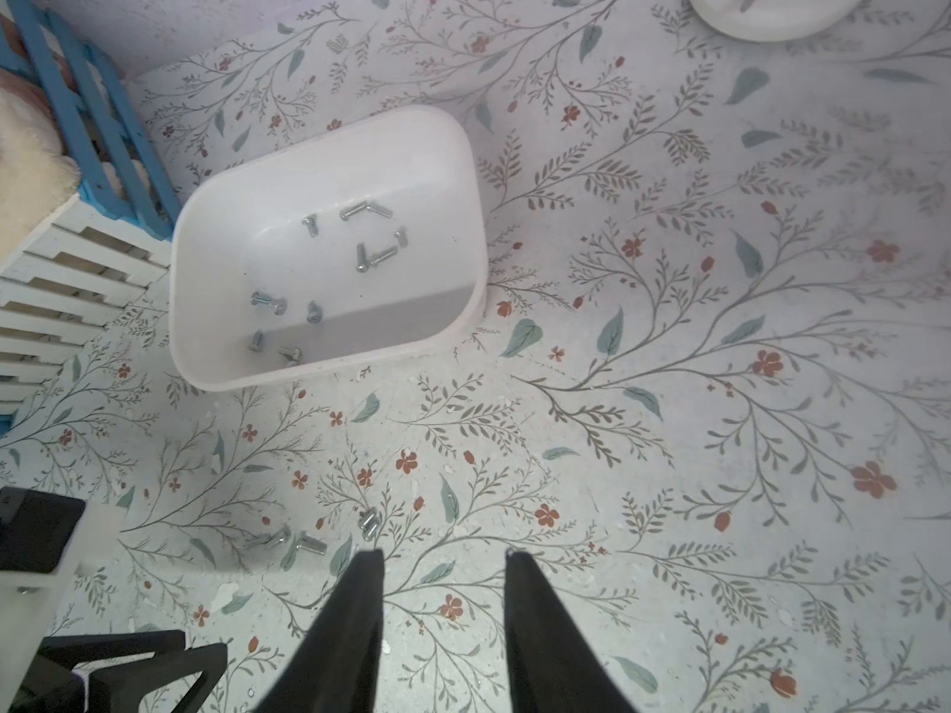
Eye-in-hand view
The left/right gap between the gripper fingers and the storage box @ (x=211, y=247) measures 20.1 centimeters left.
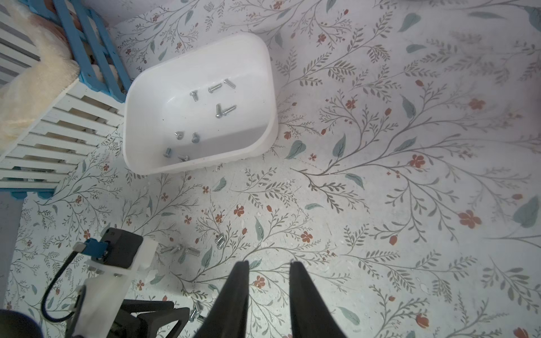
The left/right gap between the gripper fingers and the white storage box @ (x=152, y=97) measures 21.0 centimeters left.
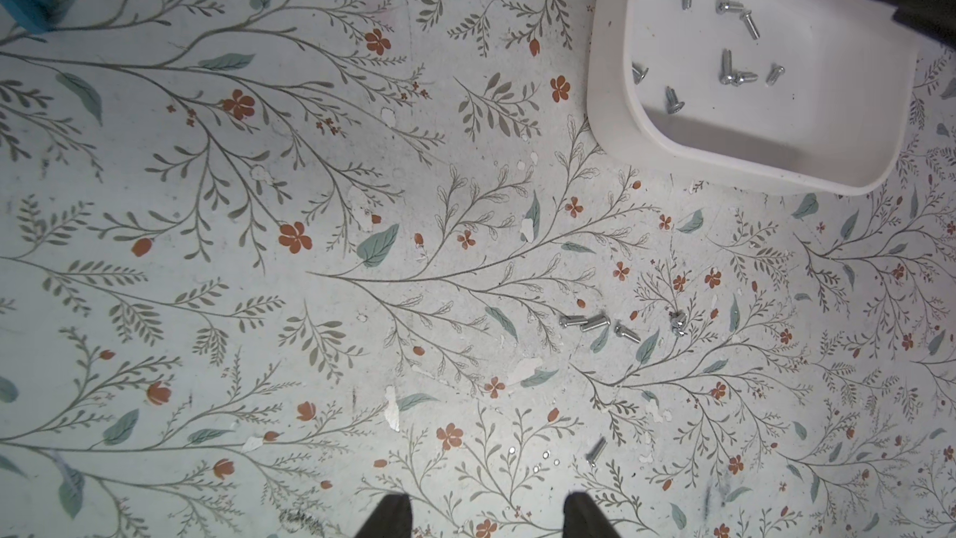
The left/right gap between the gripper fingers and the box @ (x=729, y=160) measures 14.4 centimeters right.
